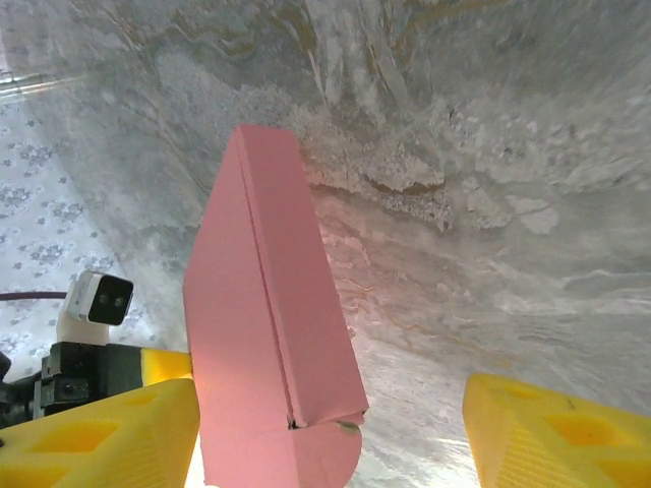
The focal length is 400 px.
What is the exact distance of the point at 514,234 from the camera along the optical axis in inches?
5.31

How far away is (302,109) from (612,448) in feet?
0.544

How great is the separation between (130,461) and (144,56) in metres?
0.291

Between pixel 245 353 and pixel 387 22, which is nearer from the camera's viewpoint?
pixel 387 22

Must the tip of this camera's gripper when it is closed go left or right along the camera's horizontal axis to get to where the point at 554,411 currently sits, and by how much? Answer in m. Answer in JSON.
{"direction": "right", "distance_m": 0.040}

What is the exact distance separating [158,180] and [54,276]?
498mm

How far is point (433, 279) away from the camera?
0.172 metres

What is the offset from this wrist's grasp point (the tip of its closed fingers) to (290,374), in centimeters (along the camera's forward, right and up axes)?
(4.1, -1.3, -0.9)

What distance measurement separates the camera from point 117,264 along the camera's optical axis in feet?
2.574

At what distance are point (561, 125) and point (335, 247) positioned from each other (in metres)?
0.127

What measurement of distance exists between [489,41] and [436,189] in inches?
2.08

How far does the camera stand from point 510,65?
0.368 ft

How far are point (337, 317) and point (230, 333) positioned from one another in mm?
73

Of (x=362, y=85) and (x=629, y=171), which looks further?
(x=362, y=85)

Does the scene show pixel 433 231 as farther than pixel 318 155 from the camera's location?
No

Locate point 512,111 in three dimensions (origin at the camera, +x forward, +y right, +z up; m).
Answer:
(0.117, 0.055, 0.040)

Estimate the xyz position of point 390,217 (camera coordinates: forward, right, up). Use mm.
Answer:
(174, 28, 12)

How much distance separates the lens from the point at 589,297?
0.125m

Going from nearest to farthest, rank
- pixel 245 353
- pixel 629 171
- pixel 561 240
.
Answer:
pixel 629 171, pixel 561 240, pixel 245 353

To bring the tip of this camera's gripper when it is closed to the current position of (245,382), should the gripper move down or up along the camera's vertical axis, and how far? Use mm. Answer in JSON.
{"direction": "down", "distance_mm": 26}

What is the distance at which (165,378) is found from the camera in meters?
0.298

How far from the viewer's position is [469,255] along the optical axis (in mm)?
152

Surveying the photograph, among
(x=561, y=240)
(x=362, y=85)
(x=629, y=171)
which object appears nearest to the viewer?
(x=629, y=171)

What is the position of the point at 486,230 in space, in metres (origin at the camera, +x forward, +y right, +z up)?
(0.142, 0.057, 0.005)

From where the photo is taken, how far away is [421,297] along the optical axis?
0.598 ft

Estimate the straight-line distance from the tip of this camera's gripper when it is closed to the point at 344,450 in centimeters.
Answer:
4.9

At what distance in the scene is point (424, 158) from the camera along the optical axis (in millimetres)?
147
